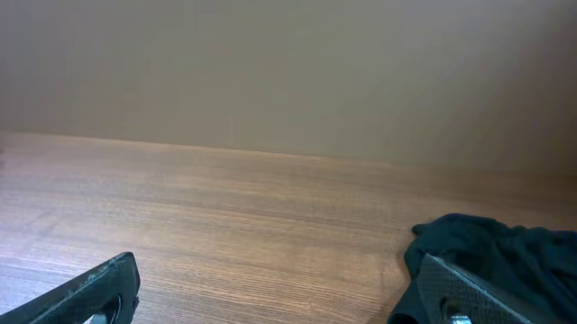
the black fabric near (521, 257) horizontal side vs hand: right
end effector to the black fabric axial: 158 millimeters
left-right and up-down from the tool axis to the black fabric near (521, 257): right by 239 millimeters, then down by 141 millimeters
